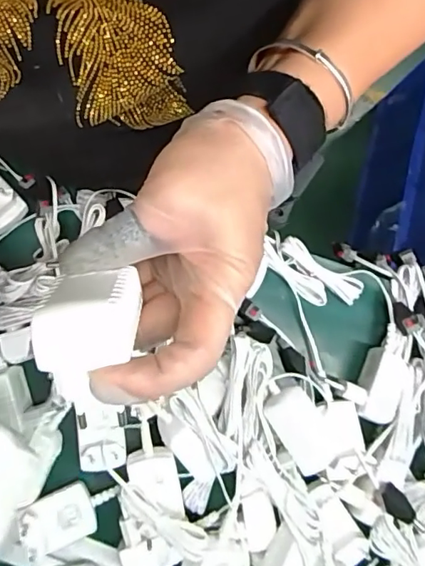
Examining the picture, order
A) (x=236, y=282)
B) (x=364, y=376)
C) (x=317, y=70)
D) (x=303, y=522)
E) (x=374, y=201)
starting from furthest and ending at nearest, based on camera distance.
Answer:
(x=374, y=201), (x=364, y=376), (x=303, y=522), (x=317, y=70), (x=236, y=282)

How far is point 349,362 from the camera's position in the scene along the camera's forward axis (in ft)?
1.76

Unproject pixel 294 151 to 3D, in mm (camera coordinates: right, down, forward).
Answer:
(40, -65, 253)

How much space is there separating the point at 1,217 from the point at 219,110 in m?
0.29

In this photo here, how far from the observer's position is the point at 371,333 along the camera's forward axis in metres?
0.53

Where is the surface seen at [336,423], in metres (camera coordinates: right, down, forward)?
(0.101, 0.112, 0.477)

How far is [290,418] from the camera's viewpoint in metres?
0.45

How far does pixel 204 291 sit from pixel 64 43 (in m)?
0.14

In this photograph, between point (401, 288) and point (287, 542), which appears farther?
point (401, 288)

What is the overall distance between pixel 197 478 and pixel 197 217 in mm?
304

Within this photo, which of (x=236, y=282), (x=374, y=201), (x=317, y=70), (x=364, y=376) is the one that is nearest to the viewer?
(x=236, y=282)

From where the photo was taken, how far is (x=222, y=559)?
0.43 meters

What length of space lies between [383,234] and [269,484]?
0.74 meters

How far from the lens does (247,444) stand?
44.3 cm

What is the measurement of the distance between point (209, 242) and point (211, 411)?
0.24 meters

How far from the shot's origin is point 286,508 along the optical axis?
434 millimetres

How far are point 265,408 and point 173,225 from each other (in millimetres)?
258

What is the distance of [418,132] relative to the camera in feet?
3.52

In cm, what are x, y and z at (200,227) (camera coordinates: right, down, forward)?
(-0.6, -2.5, 22.4)

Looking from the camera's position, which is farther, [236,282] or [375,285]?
[375,285]

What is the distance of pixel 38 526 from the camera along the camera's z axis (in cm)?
43.5

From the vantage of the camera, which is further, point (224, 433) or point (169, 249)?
point (224, 433)

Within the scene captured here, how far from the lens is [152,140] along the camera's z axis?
49.3 centimetres
